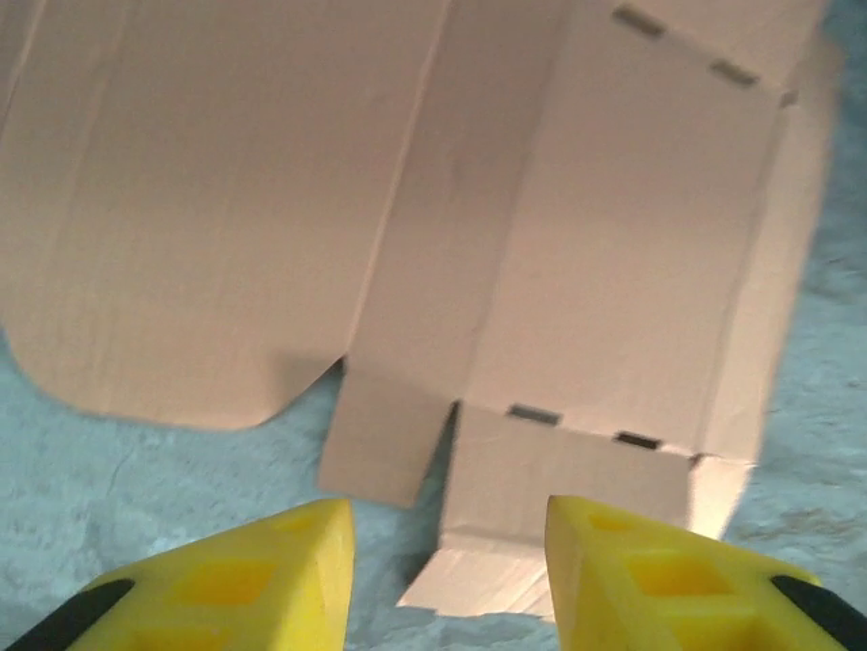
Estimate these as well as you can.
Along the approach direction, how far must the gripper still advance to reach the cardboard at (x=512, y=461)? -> Approx. 7.2 centimeters
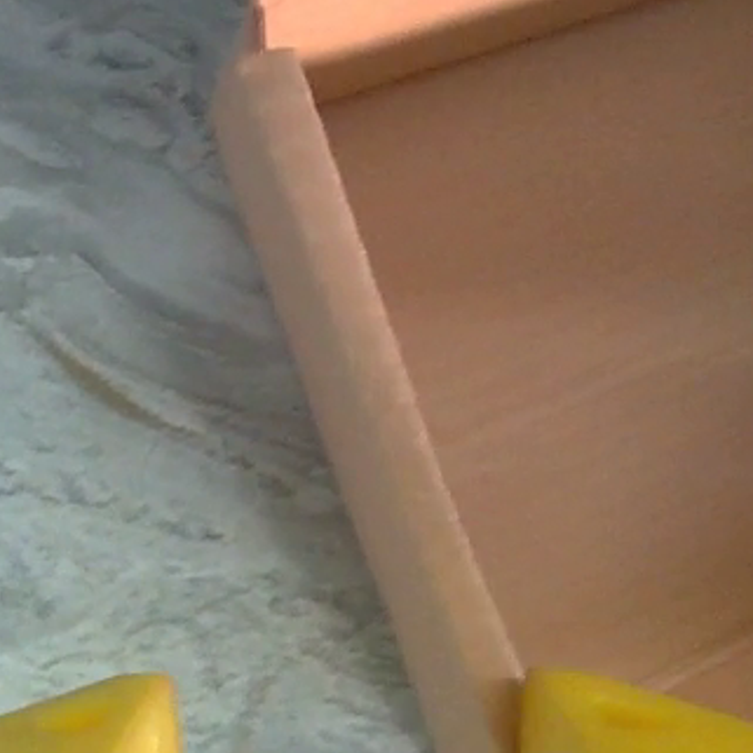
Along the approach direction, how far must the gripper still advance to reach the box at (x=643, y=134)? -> Approx. 7.4 centimeters
